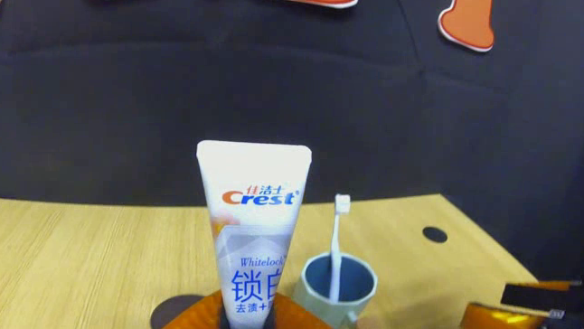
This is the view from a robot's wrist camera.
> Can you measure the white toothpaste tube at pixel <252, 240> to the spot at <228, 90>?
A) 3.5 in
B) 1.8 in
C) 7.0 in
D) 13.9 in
D
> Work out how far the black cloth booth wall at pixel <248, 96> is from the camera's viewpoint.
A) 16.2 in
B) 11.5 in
A
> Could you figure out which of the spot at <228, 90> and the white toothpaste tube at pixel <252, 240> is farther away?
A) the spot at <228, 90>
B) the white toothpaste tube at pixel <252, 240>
A
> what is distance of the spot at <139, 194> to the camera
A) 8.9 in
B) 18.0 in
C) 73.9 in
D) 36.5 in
B
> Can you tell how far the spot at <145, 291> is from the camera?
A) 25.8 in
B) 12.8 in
B
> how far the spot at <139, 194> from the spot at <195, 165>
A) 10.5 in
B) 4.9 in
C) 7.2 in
B
